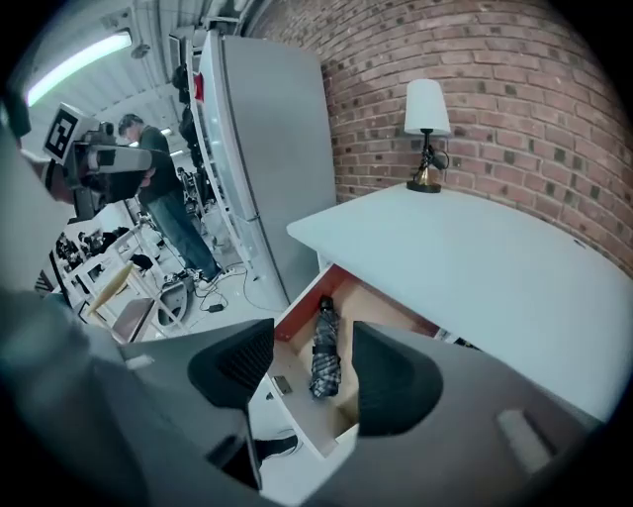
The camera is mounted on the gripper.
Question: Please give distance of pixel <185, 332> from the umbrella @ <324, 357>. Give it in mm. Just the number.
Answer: 1161

